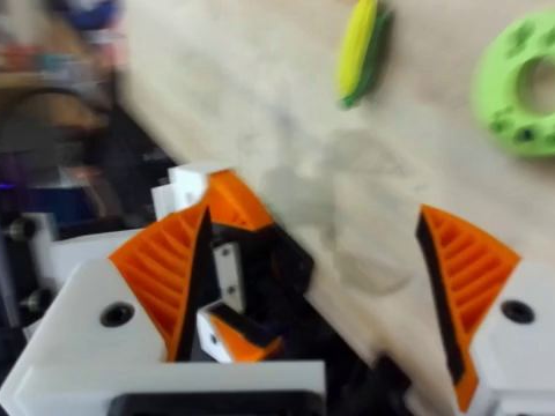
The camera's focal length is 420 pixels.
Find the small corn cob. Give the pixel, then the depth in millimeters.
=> (357, 46), 357 millimetres
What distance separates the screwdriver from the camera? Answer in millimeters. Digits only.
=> not in this picture
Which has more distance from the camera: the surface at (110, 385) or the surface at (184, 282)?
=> surface at (184, 282)
